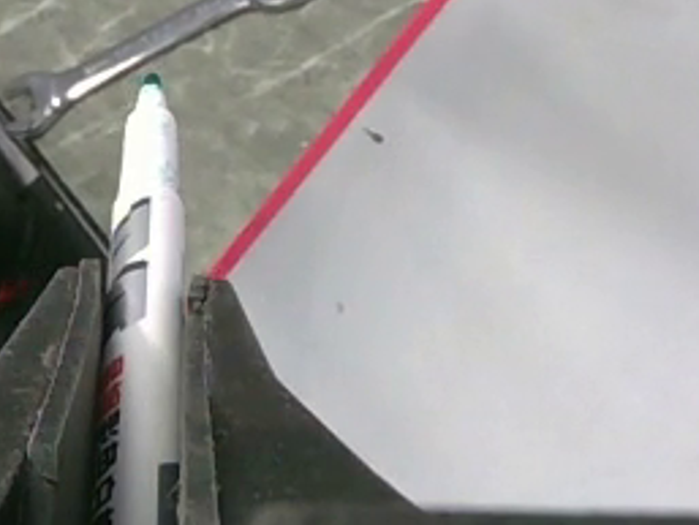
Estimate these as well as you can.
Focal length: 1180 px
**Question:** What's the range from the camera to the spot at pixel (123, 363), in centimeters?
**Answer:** 11.1 cm

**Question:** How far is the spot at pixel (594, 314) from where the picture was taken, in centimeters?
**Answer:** 43.2 cm

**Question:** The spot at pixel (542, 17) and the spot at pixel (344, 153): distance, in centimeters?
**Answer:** 8.6 cm

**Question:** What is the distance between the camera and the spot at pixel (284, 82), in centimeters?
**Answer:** 65.9 cm

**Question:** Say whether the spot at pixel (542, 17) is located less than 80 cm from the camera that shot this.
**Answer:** yes

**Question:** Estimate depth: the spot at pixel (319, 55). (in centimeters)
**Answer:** 65.4 cm

